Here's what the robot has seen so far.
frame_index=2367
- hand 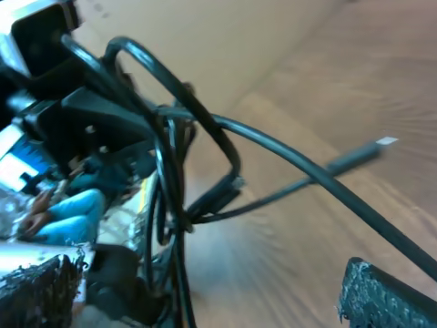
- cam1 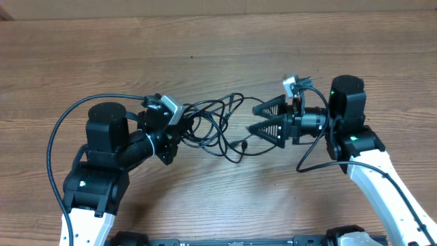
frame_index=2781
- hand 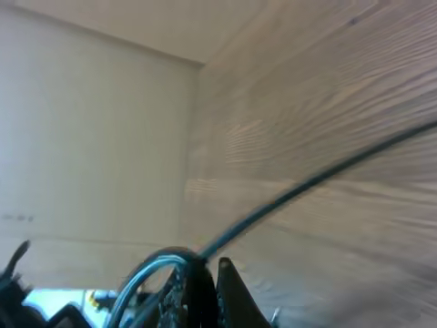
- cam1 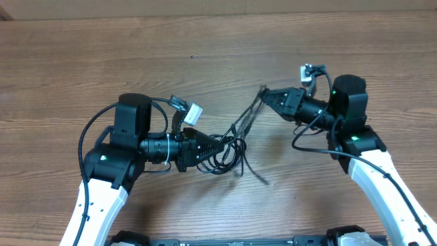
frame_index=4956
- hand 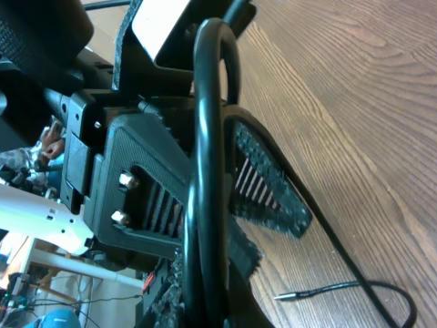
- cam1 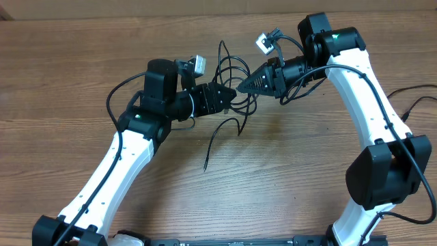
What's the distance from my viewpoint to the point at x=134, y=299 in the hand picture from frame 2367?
Around 16.7 inches.
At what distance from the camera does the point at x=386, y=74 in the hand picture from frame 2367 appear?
The camera is 21.1 inches from the point at x=386, y=74 in the hand picture from frame 2367.
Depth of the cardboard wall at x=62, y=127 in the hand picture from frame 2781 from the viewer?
Estimated at 33.7 inches.
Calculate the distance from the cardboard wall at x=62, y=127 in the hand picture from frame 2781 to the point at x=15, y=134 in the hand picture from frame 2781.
Straight line: 4.8 inches.
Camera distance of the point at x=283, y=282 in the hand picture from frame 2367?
It's about 15.5 inches away.
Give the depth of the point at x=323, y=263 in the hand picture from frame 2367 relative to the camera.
I'd say 14.7 inches.
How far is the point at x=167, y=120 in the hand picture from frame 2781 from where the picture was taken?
The camera is 38.6 inches from the point at x=167, y=120 in the hand picture from frame 2781.
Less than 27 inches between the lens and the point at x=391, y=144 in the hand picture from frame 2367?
yep
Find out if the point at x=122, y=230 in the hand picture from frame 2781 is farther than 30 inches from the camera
yep
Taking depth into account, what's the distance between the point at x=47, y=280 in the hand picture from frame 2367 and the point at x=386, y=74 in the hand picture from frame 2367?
About 24.0 inches, straight-line.
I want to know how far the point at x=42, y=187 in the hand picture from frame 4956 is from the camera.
Its depth is about 61.3 inches.
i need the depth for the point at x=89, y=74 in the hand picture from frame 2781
I'd estimate 35.0 inches.
